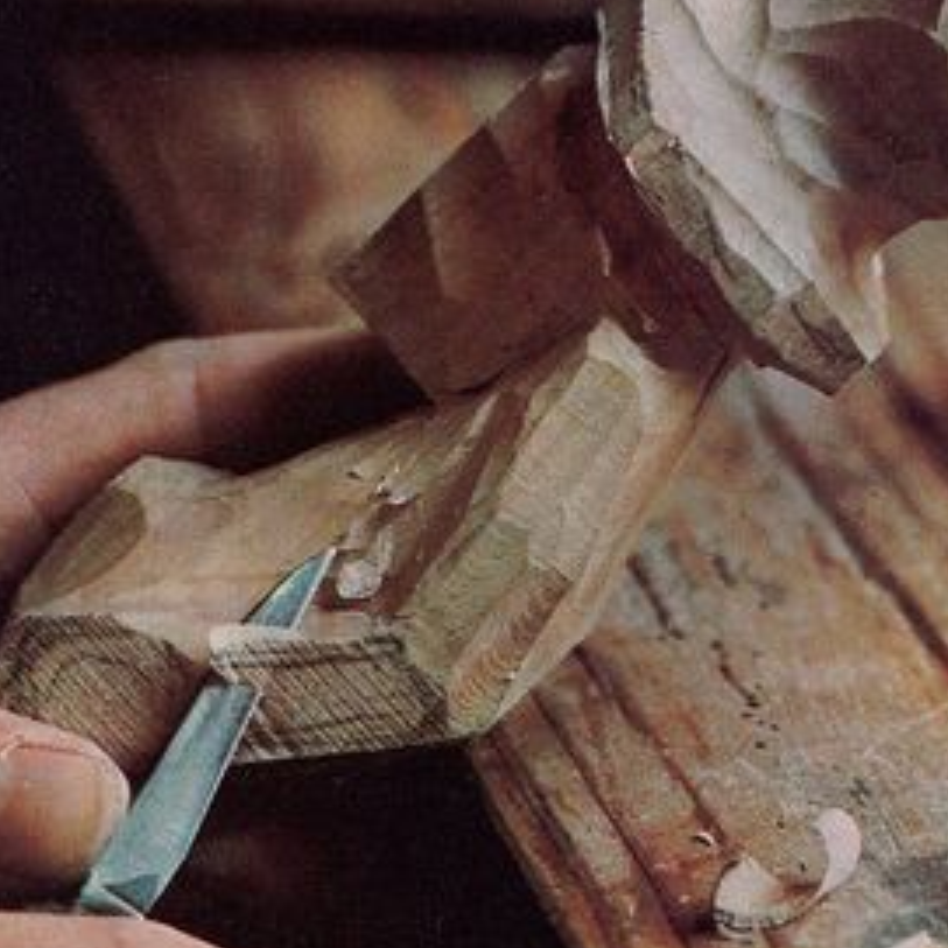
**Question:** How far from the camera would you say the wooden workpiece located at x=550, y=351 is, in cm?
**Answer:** 56.1 cm

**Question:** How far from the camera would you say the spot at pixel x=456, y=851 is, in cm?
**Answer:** 57.1 cm

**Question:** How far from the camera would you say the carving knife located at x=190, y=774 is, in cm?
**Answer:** 53.5 cm

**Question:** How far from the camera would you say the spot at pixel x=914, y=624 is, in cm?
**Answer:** 59.7 cm

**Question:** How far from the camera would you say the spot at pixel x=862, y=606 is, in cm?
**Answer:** 60.2 cm

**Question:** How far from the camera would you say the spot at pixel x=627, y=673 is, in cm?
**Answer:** 58.7 cm

